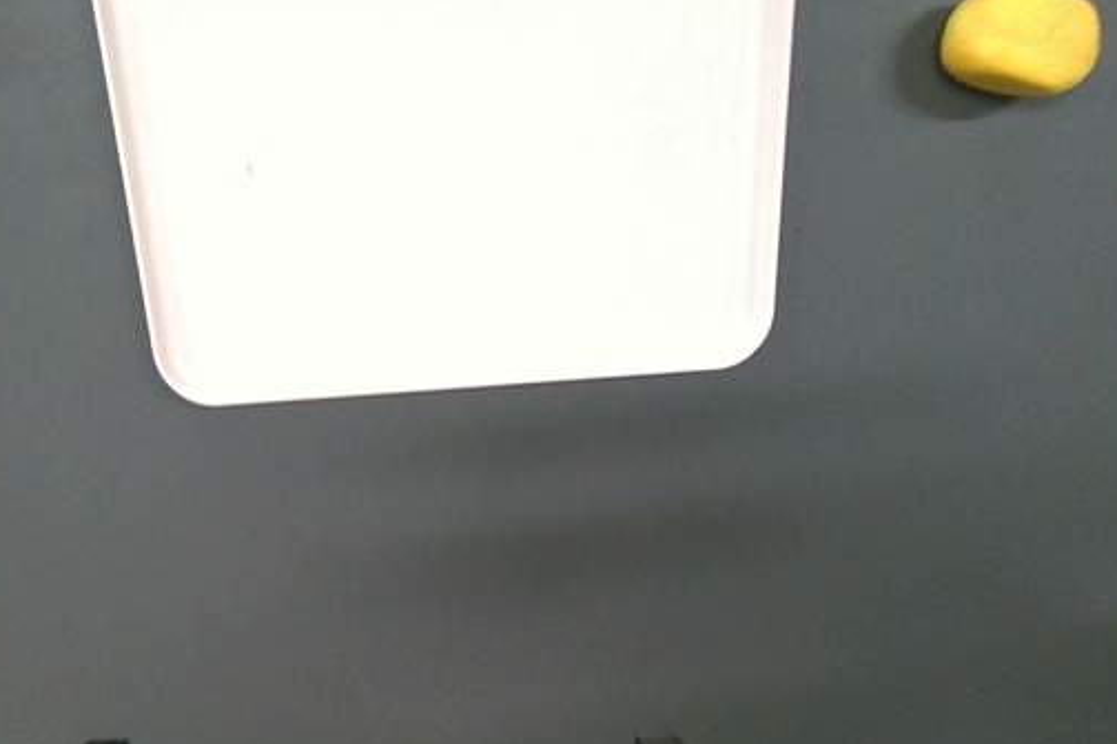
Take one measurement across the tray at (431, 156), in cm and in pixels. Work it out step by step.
True span ≈ 38.3 cm
Edge pixels: (123, 163), (781, 163)
Span in pixels = 781 - 123 = 658 px
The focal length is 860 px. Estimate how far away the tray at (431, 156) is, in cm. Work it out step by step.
Distance from the camera = focal length · true span / span in pixels = 860 · 38.3 / 658 = 50.1 cm
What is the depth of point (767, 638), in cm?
60.9
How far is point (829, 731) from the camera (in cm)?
63.7
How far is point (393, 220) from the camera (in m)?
0.509
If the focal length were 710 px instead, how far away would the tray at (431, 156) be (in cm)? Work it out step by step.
Distance from the camera = focal length · true span / span in pixels = 710 · 38.3 / 658 = 41.3 cm
